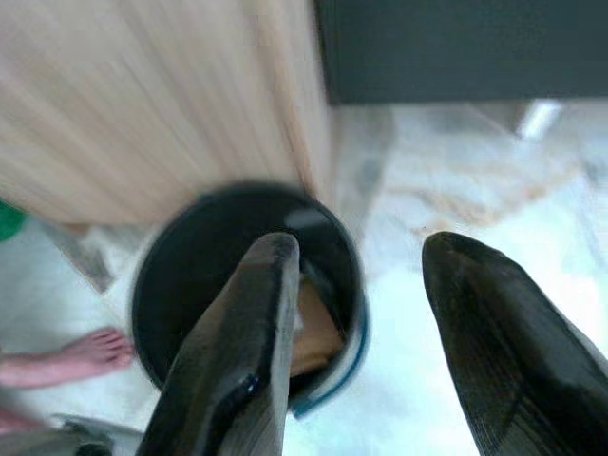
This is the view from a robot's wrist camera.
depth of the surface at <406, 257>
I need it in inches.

It's about 27.5in away.

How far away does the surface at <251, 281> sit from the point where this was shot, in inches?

It's 2.7in away.

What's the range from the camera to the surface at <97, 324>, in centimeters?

Estimated at 75.9cm.

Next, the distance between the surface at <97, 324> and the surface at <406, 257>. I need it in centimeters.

It's about 60.9cm.

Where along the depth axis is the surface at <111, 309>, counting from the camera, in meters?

0.771m.

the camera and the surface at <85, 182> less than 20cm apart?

no

